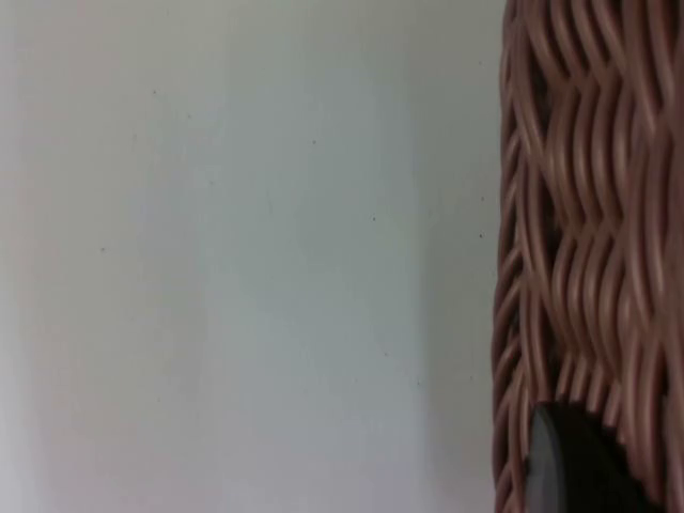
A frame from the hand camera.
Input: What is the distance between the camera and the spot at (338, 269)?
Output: 27.1 cm
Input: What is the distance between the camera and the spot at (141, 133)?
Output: 23.7 cm
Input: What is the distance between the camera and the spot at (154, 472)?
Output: 24.5 cm
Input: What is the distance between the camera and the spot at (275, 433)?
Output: 26.4 cm
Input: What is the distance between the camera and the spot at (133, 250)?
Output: 23.7 cm
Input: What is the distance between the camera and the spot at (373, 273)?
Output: 27.8 cm
